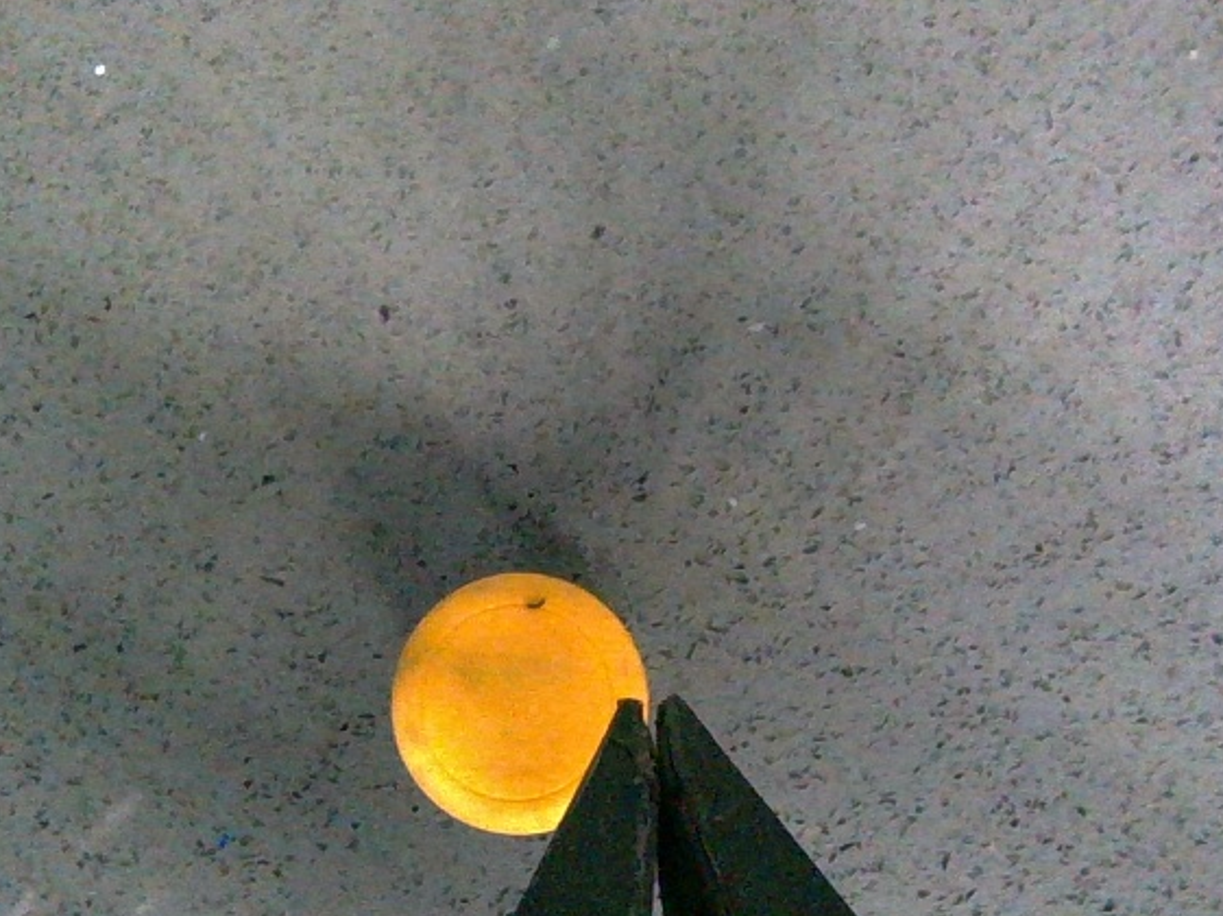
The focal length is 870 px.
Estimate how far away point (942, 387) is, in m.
0.213
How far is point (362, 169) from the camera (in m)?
0.229
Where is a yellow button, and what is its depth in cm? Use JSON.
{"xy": [517, 670], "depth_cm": 12.9}
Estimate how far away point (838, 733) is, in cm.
19.9
